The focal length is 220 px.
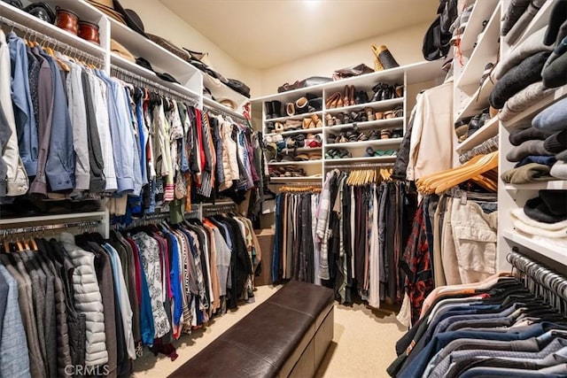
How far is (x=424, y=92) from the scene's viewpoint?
165 centimetres

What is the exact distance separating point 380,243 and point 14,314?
92.5 inches

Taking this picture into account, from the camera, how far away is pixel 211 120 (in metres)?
2.07

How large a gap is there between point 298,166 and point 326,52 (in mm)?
1607

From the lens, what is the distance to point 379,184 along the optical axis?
7.32 feet

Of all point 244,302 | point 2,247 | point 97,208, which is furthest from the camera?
point 244,302

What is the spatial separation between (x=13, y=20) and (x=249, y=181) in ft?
5.69

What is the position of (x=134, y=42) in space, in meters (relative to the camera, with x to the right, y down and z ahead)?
(-1.19, -1.17, 1.79)

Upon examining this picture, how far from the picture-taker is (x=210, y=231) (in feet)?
6.76

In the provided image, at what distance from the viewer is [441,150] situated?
61.2 inches

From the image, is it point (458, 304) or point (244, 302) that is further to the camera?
point (244, 302)

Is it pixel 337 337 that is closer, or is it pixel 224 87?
pixel 337 337

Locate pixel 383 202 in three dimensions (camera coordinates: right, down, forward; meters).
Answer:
(0.93, 0.12, 2.10)

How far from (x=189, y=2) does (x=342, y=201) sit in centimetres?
252

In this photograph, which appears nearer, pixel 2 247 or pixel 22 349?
pixel 22 349

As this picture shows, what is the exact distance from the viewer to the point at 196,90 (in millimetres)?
2207

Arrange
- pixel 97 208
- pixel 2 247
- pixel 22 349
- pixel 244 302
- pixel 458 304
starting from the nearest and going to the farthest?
1. pixel 458 304
2. pixel 22 349
3. pixel 2 247
4. pixel 97 208
5. pixel 244 302

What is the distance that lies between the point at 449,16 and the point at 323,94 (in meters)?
1.36

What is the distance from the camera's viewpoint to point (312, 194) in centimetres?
257

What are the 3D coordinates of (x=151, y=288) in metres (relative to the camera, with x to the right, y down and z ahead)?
(-0.92, 0.69, 1.56)

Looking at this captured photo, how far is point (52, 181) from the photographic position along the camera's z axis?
1.01m

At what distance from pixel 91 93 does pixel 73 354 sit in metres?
1.37

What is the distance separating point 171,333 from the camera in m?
1.63
